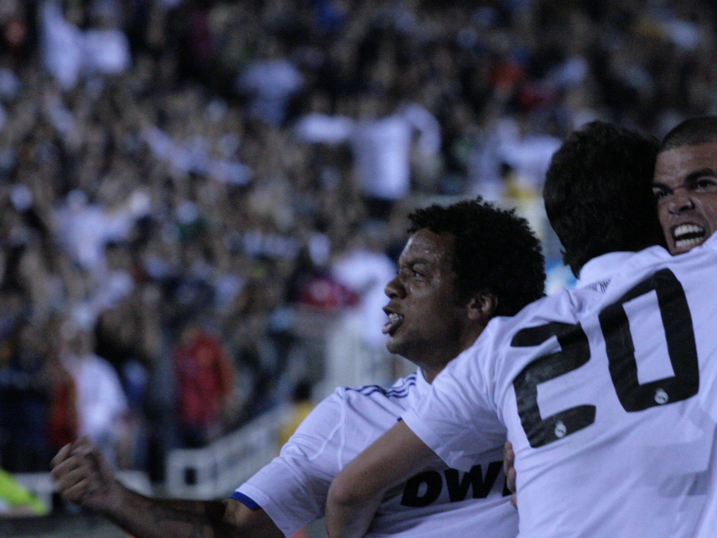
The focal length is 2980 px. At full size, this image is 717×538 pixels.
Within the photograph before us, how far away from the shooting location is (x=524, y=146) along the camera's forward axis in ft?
112

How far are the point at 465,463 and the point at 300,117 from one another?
27.3m

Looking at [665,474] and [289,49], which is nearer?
[665,474]

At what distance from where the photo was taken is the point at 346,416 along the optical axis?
7594mm

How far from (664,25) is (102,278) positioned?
1808 cm

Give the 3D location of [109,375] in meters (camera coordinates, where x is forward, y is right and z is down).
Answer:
(23.02, -1.92, 0.82)

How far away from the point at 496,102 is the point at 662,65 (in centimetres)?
374

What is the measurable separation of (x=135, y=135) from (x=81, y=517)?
1770 cm

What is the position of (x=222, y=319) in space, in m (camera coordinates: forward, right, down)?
(25.74, -1.17, 0.43)

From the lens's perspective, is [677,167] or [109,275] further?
[109,275]

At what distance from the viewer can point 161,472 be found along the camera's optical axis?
24.2 meters

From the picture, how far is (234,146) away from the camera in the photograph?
1219 inches

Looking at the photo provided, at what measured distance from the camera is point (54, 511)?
12.6 m

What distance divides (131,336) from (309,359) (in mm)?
3528

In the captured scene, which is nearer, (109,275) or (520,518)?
(520,518)

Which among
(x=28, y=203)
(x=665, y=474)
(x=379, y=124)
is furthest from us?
(x=379, y=124)

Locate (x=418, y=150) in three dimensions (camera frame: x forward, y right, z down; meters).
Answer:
(33.32, 0.67, -1.32)

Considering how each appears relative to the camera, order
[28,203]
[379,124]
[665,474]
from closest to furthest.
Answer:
1. [665,474]
2. [28,203]
3. [379,124]

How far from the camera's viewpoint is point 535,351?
6080 mm

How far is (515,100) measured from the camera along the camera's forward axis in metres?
37.5

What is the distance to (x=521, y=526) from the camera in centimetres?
618

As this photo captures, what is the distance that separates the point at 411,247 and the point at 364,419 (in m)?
0.60

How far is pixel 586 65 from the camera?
129 ft
